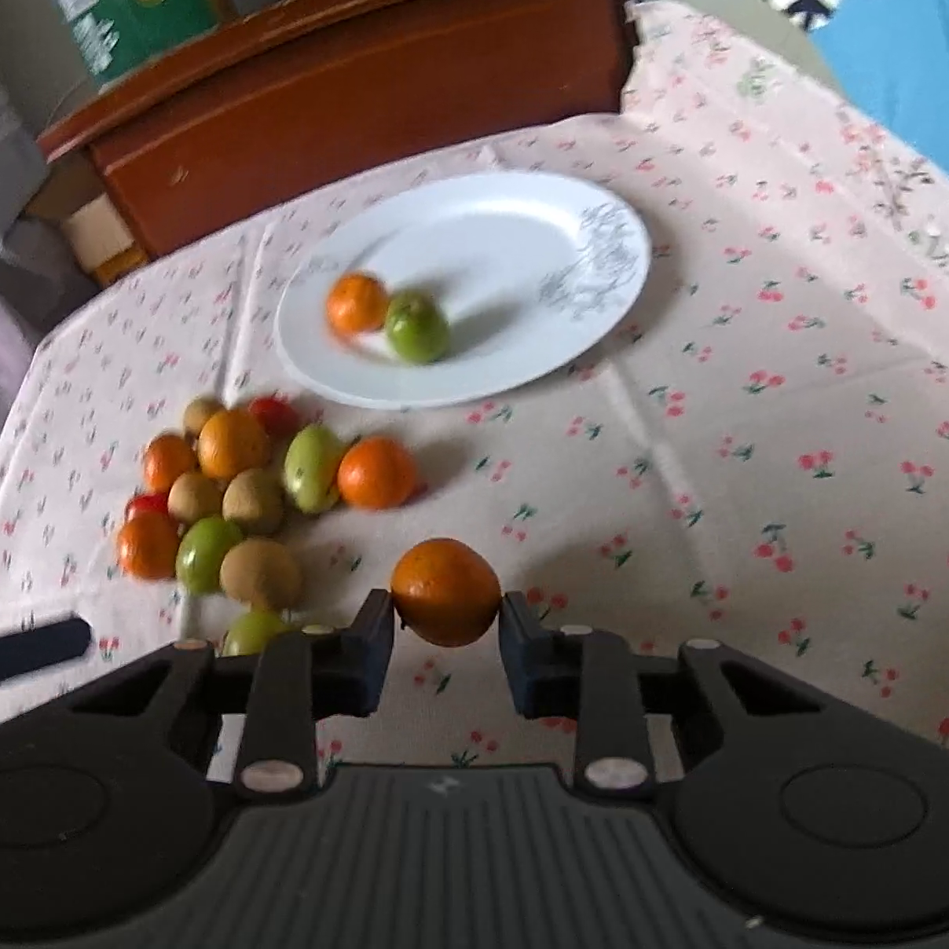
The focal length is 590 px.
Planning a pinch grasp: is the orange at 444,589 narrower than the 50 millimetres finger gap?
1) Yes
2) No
1

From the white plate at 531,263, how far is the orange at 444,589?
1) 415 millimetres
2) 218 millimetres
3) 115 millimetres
2

